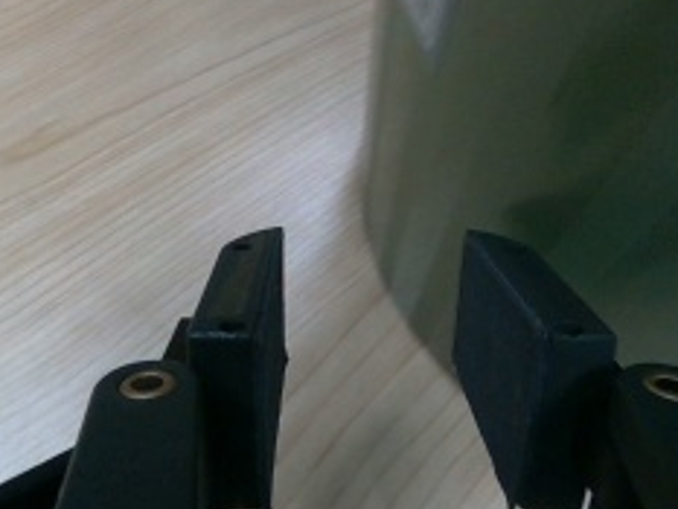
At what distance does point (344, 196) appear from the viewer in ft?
0.597

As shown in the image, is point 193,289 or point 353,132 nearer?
point 193,289

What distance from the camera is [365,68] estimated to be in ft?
0.682

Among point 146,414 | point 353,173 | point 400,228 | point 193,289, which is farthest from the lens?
point 353,173

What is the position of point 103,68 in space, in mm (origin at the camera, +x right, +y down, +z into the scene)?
(-74, -58, 195)

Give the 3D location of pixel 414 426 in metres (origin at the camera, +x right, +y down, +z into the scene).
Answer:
(0.018, 0.041, 0.151)

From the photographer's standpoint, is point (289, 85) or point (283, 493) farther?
point (289, 85)

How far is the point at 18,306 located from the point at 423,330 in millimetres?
101

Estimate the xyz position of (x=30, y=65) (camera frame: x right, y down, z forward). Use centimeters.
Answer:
(-9.5, -5.9, 19.2)

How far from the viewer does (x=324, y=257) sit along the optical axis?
171 mm

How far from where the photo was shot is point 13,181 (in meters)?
0.171

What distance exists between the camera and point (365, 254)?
0.568 ft

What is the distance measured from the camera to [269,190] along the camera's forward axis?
180 mm

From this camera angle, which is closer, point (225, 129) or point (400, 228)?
point (400, 228)

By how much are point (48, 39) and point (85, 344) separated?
10.7cm

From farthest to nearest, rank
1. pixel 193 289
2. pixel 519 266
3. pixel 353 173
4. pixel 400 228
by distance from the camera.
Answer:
pixel 353 173 → pixel 193 289 → pixel 400 228 → pixel 519 266

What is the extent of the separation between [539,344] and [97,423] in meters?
0.050

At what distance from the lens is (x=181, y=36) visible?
8.08 inches

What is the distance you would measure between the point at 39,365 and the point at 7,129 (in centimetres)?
7.5

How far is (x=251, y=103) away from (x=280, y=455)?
4.20 inches

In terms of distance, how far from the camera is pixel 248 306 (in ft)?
0.272

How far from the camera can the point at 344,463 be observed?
0.145 metres

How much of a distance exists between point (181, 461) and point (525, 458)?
4.2 cm
